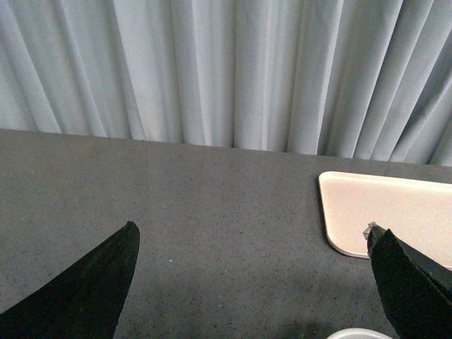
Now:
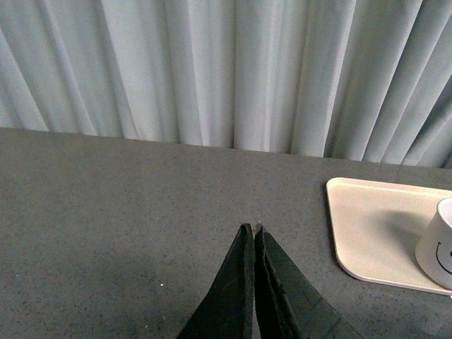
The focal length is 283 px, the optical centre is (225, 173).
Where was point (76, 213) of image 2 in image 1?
[91, 203]
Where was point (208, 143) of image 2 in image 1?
[210, 144]
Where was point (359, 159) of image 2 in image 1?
[350, 157]
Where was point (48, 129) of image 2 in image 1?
[61, 131]
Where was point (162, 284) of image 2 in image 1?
[171, 260]
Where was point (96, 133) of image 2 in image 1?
[106, 134]
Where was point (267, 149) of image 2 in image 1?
[265, 148]
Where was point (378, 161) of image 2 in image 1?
[368, 158]
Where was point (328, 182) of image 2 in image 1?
[320, 175]
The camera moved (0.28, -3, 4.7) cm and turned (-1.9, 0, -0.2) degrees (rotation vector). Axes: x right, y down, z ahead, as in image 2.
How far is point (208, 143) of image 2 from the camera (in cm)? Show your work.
In image 1: (210, 144)
Lens distortion: small
Without the rotation = (210, 144) rotated by (1.9, 0, 0.2) degrees = (210, 134)
Parallax in y = 134 - 143 = -9 px, too small to triangulate
Estimated depth ≈ 67.5 cm
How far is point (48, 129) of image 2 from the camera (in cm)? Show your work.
In image 1: (61, 131)
Lens distortion: small
Without the rotation = (61, 131) rotated by (1.9, 0, 0.2) degrees = (60, 121)
Parallax in x = 60 - 48 = 12 px
Pixels from centre = 60 - 225 = -165 px
Depth = (focal length * move right - pixels from centre * move ahead) / parallax = (283 * 0.28 - (-165) * 4.7) / 12 = (79.24 - (-775.5)) / 12 = 854.74 / 12 = 71.2 cm
